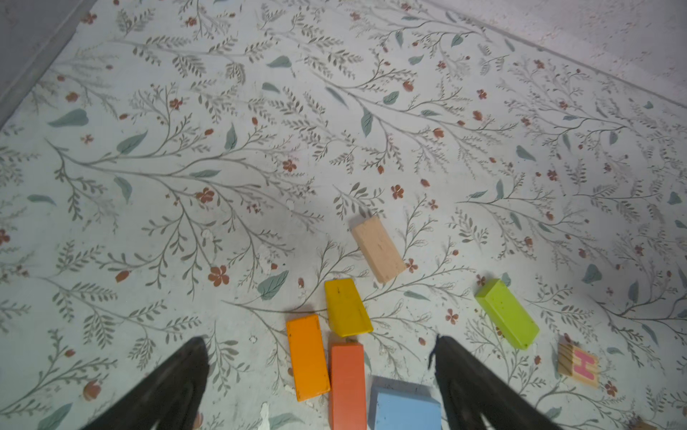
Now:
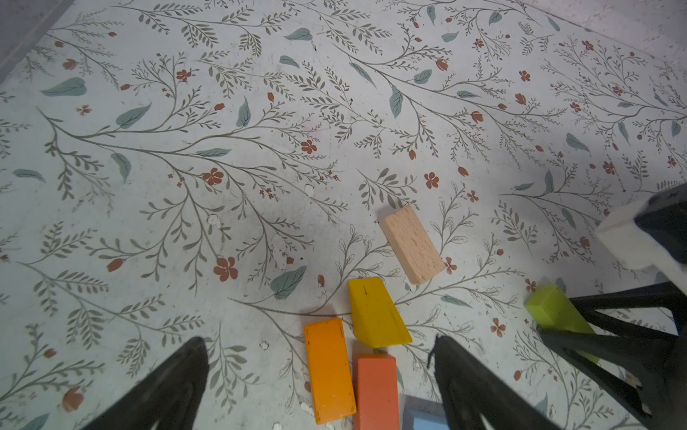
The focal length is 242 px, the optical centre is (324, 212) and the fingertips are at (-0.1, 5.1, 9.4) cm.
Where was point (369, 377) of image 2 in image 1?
[341, 362]
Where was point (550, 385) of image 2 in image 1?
[494, 362]
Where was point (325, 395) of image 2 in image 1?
[305, 377]
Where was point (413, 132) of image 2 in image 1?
[381, 149]
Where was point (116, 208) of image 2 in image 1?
[120, 226]
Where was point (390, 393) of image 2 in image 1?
[358, 374]
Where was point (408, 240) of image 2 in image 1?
[375, 245]
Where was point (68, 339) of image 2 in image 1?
[85, 340]
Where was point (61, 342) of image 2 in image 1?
[79, 343]
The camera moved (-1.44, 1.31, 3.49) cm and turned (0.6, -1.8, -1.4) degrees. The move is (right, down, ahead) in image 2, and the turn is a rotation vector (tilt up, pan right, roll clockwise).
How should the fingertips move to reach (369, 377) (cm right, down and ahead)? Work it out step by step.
Same point in image 1: (341, 362)
Lens distortion: small
With the camera's turn undone = (341, 362) rotated by (-0.6, 1.8, 1.4) degrees = (345, 366)
Parallax in x = 345 − 369 = -24 px
Pixels from centre = 345 − 324 = 21 px
Depth = (focal length × move right − pixels from centre × move ahead) ÷ parallax = (242 × (-1.44) − 21 × 3.49) ÷ (-24) = (-348.48 − 73.29) ÷ (-24) = -421.77 ÷ (-24) = 17.6 cm
Right of the camera ≈ 3.3 cm
Down from the camera ≈ 11.3 cm
Offset = (right, down, depth) − fingertips = (3.3, 11.3, 17.6) − (-0.1, 5.1, 9.4) = (3.4, 6.2, 8.2) cm
Between the fingers? no
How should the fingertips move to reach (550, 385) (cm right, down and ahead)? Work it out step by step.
Same point in image 1: (494, 362)
Lens distortion: small
With the camera's turn undone = (494, 362) rotated by (-0.6, 1.8, 1.4) degrees = (503, 373)
Parallax in x = 503 − 550 = -47 px
Pixels from centre = 503 − 324 = 179 px
Depth = (focal length × move right − pixels from centre × move ahead) ÷ parallax = (242 × (-1.44) − 179 × 3.49) ÷ (-47) = (-348.48 − 624.71) ÷ (-47) = -973.19 ÷ (-47) = 20.7 cm
Right of the camera ≈ 19.5 cm
Down from the camera ≈ 13.8 cm
Offset = (right, down, depth) − fingertips = (19.5, 13.8, 20.7) − (-0.1, 5.1, 9.4) = (19.6, 8.7, 11.3) cm
Between the fingers? no
